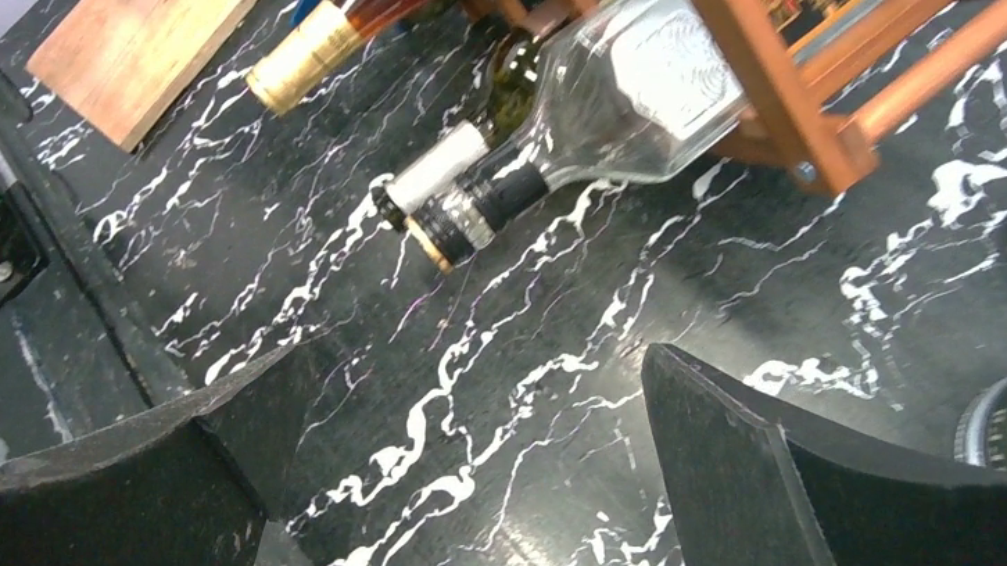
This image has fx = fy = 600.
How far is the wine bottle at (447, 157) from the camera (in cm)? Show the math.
Actual size ~ 12.2 cm
Edge pixels: (391, 224), (539, 49)
Size in pixels = sqrt((539 - 391)**2 + (224 - 49)**2) = 229 px
Distance from the camera = focal length * actual size / size in pixels = 600 * 12.2 / 229 = 32.0 cm
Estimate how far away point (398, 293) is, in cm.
41.3
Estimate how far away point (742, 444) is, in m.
0.094
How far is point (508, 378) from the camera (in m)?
0.369
